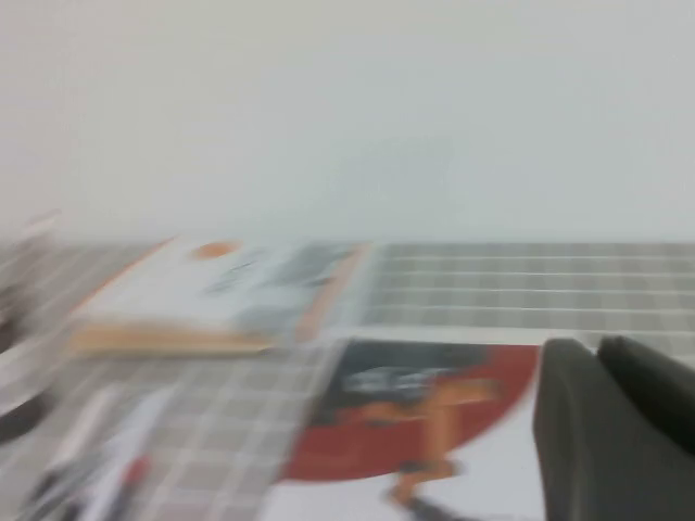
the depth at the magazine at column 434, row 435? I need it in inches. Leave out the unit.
17.6

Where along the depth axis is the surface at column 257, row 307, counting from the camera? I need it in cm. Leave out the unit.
62.7

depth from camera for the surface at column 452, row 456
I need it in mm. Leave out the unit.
428

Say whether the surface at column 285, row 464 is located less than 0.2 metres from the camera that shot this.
Nope.

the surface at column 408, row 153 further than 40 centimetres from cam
Yep.

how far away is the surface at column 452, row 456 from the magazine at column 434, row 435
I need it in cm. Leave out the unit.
2.3

